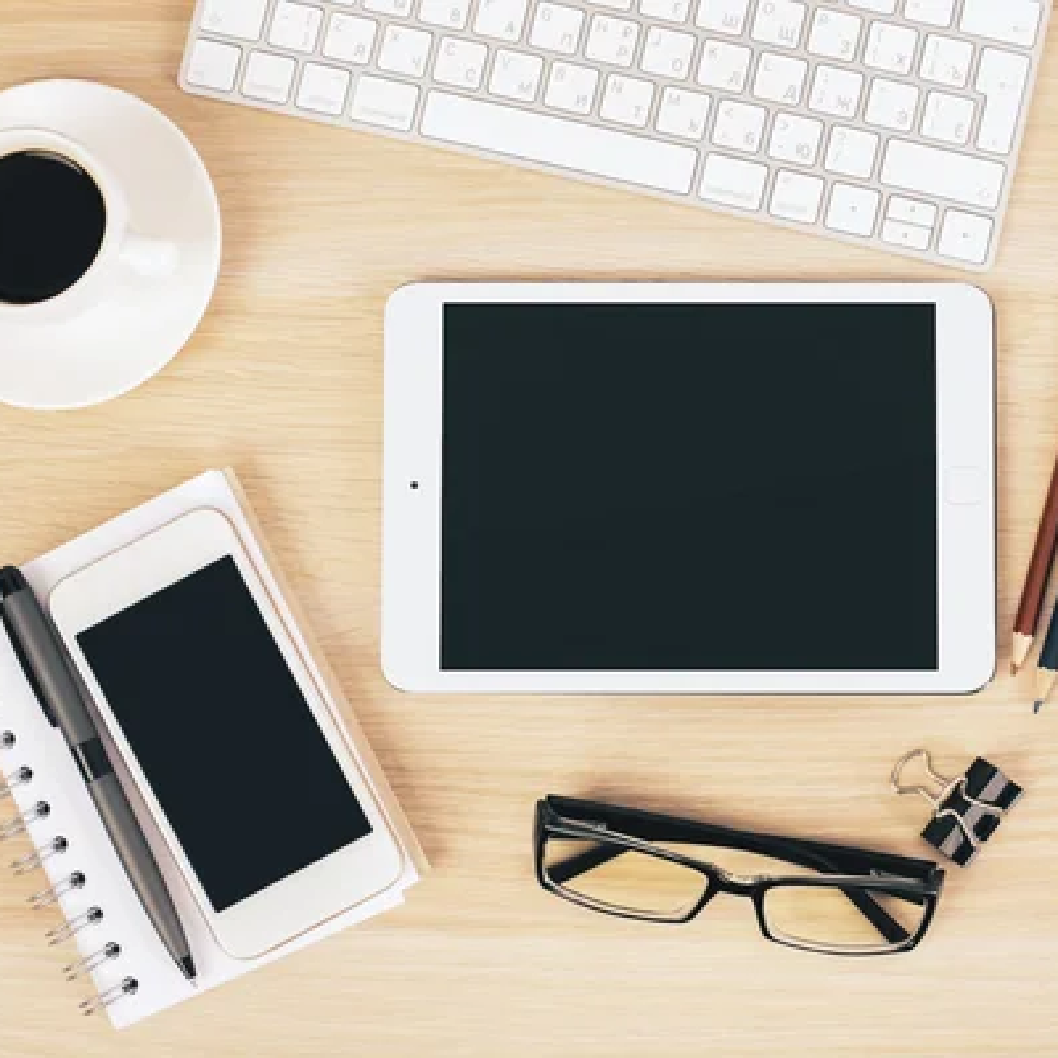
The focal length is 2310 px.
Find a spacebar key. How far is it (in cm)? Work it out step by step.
Location: (559, 144)
Edge pixels: (427, 112), (694, 173)
Apparent span = sqrt((694 - 427)^2 + (173 - 112)^2) = 274 px
Actual span: about 9.1 cm
Distance = focal length * actual span / apparent span = 2310 * 9.1 / 274 = 76.7 cm
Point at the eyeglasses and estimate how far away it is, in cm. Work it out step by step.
Location: (683, 882)
Edge pixels: (535, 845), (932, 913)
Apparent span = sqrt((932 - 535)^2 + (913 - 845)^2) = 403 px
Actual span: about 13.3 cm
Distance = focal length * actual span / apparent span = 2310 * 13.3 / 403 = 76.2 cm
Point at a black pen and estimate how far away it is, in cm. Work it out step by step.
Location: (85, 752)
Edge pixels: (6, 567), (191, 979)
Apparent span = sqrt((191 - 6)^2 + (979 - 567)^2) = 452 px
Actual span: about 14.9 cm
Distance = focal length * actual span / apparent span = 2310 * 14.9 / 452 = 76.1 cm
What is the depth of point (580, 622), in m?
0.76
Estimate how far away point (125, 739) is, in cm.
76.4
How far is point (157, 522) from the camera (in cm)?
77.3
